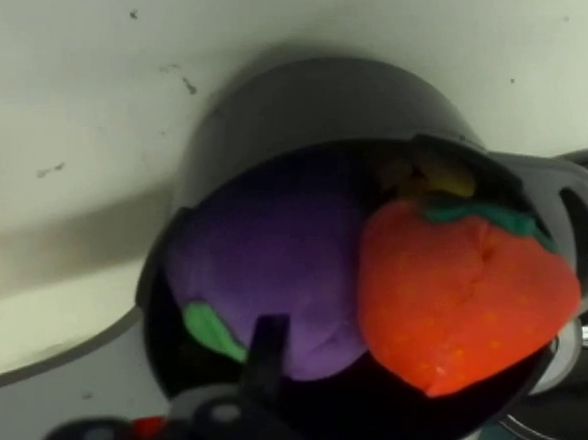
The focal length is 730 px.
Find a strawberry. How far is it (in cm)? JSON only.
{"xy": [463, 302], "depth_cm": 17.1}
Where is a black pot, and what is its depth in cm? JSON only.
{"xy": [332, 102], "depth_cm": 19.2}
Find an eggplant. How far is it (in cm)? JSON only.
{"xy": [273, 261], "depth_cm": 19.0}
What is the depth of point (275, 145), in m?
0.176
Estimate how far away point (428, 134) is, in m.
0.174
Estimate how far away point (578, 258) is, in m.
0.211
